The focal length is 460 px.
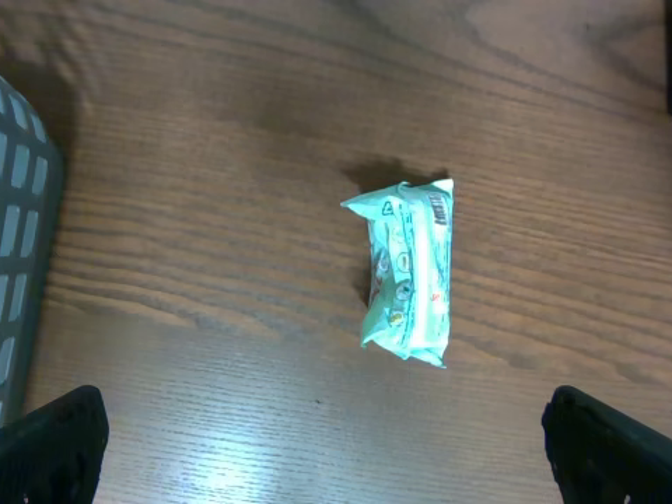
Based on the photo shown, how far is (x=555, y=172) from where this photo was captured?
13.31 inches

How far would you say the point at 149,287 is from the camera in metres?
0.31

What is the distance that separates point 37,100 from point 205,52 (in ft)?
0.40

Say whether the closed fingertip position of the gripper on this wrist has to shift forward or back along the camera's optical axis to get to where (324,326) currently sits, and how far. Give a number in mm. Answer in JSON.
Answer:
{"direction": "forward", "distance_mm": 221}

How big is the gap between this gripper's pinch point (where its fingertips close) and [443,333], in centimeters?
21.3

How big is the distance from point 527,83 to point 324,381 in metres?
0.26

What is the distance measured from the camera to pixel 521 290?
1.084ft

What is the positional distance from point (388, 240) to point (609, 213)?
0.585ft

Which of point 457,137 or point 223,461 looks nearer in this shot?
point 223,461

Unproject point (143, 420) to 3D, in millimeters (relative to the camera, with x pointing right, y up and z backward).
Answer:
(-130, -114, -301)

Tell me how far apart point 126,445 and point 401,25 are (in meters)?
0.35

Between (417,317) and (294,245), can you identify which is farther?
(294,245)

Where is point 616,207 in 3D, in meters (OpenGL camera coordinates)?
(0.207, 0.033, -0.341)

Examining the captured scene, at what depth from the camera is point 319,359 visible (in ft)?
1.03

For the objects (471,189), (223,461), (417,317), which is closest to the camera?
(417,317)

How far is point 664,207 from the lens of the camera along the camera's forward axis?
344 millimetres

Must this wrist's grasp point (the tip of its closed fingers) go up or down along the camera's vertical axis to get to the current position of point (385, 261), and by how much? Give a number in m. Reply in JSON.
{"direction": "up", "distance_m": 0.028}

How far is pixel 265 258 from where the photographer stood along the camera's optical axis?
1.035 feet

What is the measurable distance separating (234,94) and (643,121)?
12.01 inches

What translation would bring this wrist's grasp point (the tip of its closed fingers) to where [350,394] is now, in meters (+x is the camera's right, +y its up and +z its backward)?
(0.014, -0.064, -0.220)

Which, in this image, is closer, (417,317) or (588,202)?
(417,317)

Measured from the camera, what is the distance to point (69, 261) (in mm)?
303

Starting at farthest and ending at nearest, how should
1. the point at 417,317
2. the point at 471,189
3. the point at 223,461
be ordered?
the point at 471,189
the point at 223,461
the point at 417,317

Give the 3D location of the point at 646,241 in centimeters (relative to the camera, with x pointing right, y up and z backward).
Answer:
(22.9, 0.8, -34.1)

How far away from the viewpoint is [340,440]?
312 mm

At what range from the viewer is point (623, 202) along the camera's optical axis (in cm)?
34.1

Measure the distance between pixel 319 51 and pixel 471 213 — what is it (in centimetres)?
16.0
